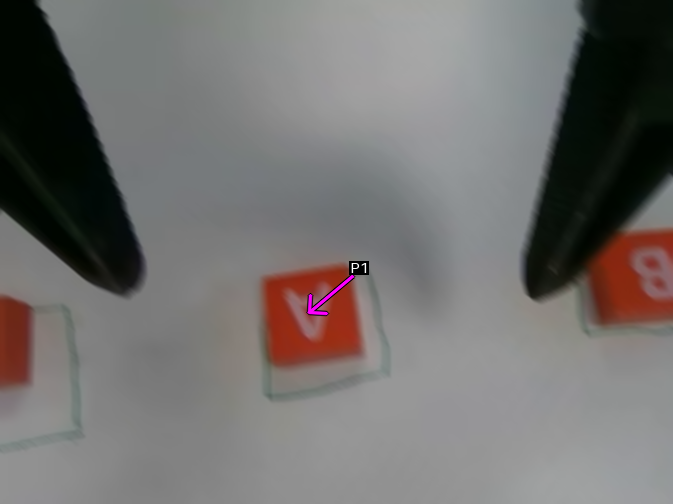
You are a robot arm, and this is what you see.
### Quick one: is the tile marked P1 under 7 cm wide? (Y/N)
Y

